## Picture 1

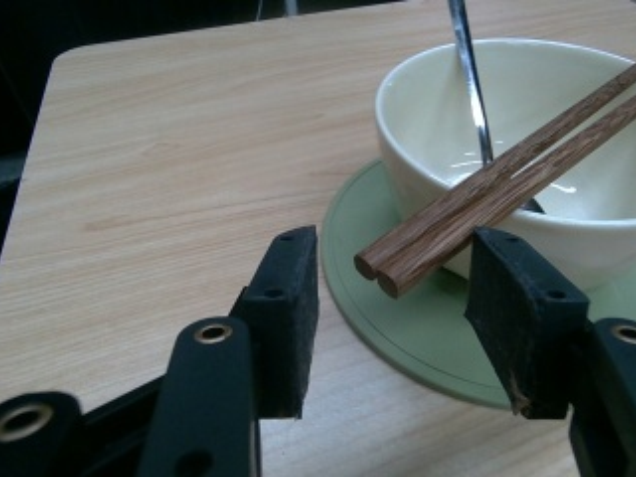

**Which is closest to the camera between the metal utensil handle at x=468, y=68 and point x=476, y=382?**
point x=476, y=382

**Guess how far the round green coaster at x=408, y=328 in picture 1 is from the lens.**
16.7cm

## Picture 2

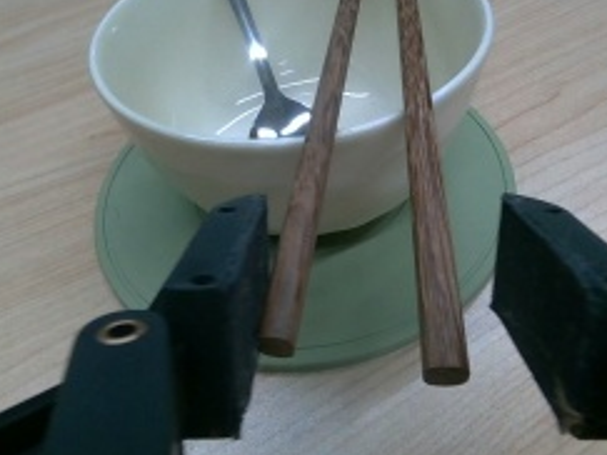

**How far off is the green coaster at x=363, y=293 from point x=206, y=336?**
10.8cm

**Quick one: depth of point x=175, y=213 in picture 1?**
22.8cm

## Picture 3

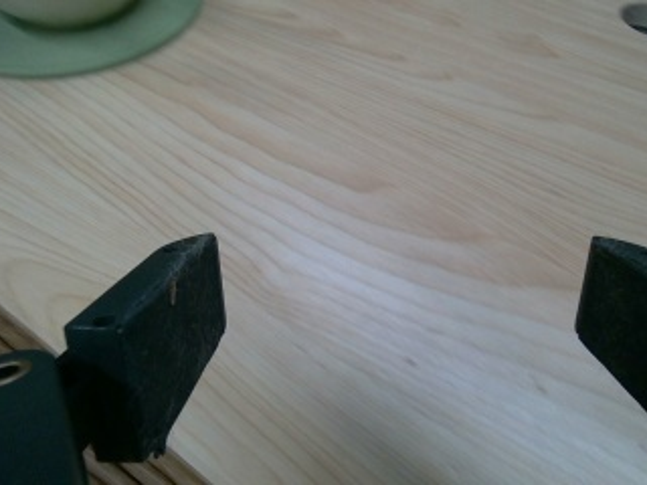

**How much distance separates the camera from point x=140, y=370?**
6.4cm

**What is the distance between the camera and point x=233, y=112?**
24.4cm

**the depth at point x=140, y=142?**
23.3cm

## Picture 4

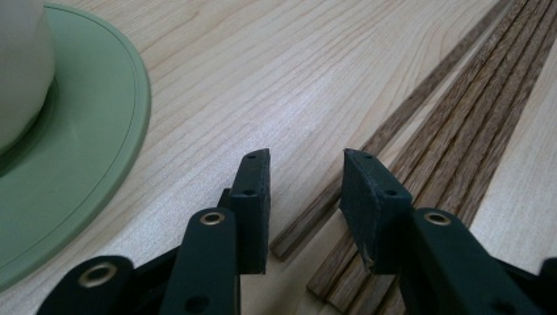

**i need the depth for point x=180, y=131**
12.7cm

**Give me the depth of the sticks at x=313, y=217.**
11.1cm

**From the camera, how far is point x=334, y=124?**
13.2cm

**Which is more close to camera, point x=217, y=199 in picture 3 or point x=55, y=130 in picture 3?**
point x=217, y=199 in picture 3

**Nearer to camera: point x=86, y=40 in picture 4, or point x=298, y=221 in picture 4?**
point x=298, y=221 in picture 4

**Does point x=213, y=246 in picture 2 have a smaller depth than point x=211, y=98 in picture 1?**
yes

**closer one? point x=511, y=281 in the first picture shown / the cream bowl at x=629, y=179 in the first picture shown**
point x=511, y=281 in the first picture shown

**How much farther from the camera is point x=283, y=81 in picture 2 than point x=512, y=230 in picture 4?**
11.1cm

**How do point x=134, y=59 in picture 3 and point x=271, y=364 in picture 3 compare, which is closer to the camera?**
point x=271, y=364 in picture 3

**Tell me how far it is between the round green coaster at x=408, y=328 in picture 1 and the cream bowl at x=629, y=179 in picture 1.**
11.3cm

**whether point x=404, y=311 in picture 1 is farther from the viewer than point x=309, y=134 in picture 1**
no

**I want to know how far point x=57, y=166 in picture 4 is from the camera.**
11.3cm

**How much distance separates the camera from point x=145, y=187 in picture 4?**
11.5cm

